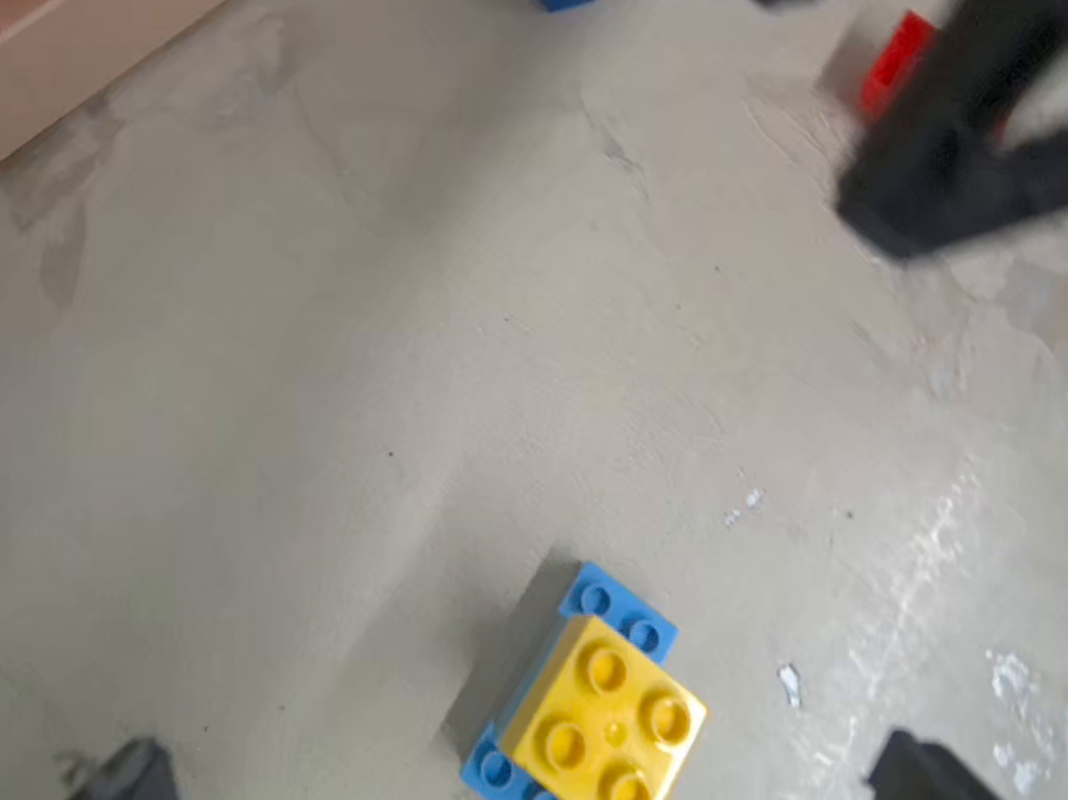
Operator: To pick up the yellow brick, how wide is it across (mm)?
Robot: 33 millimetres
